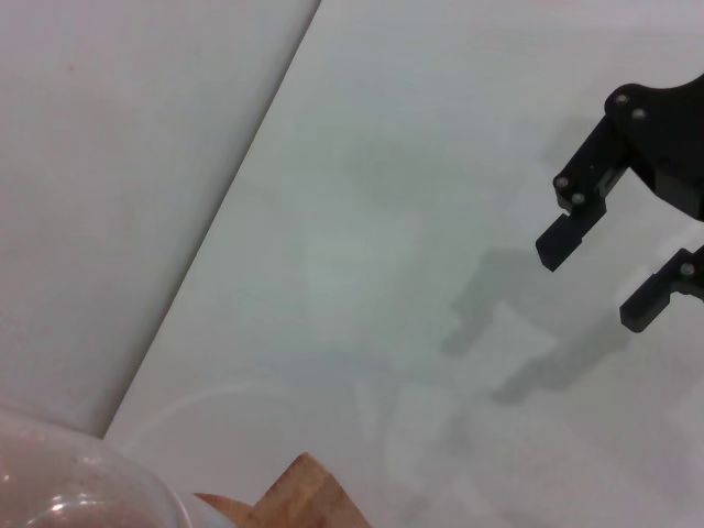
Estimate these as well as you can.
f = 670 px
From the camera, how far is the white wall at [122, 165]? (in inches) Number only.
15.1
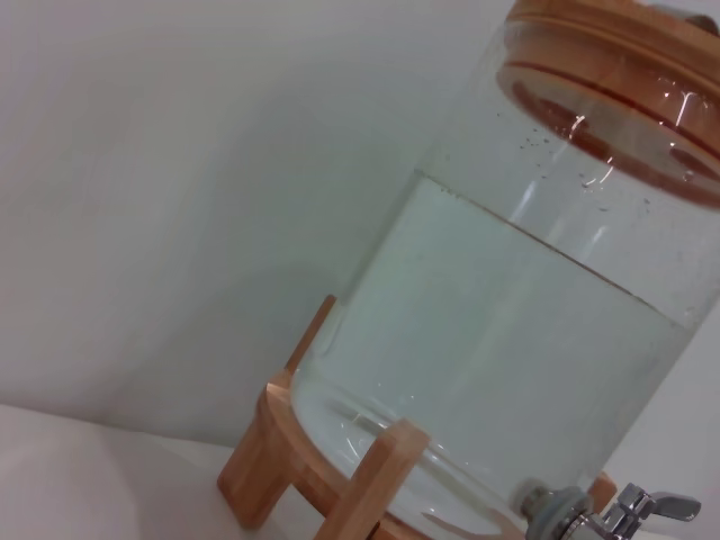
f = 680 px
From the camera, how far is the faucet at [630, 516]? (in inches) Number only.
11.3
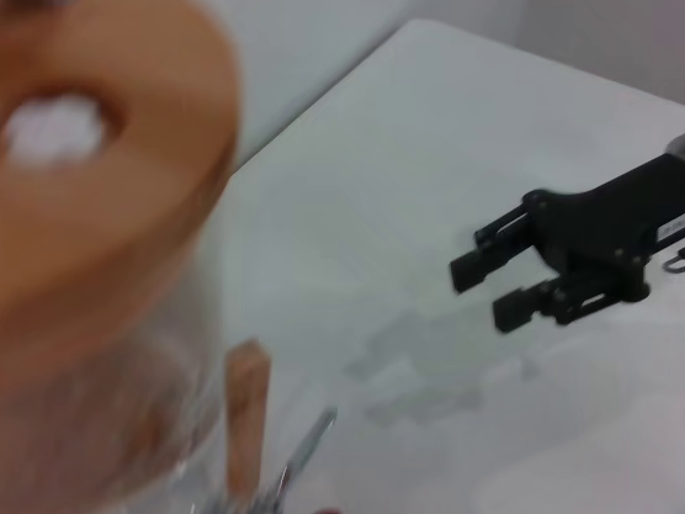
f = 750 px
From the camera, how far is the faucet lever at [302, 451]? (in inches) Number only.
17.4
